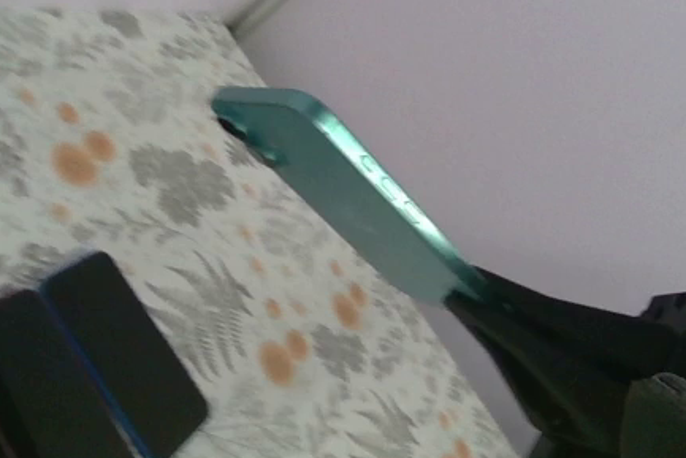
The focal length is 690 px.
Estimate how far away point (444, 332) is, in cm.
85.9
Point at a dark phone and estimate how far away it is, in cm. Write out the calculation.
Pixel: (149, 390)
Opposite edges: (69, 266), (182, 442)
Size in pixels = √((182 − 69)² + (442 − 266)²) = 209 px
True size ≈ 14.2 cm
Depth = focal length × true size / size in pixels = 690 × 14.2 / 209 = 46.9 cm
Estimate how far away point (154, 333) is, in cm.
49.7
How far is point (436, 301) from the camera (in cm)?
30.4
